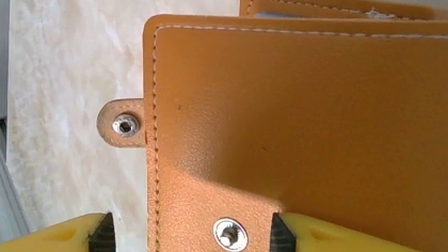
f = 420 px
Is the tool tip left of the card holder near <330, 124>? (yes/no) yes
What depth would a depth sensor at the camera report for the card holder near <330, 124> (cm)? Leave out the unit. 8.8
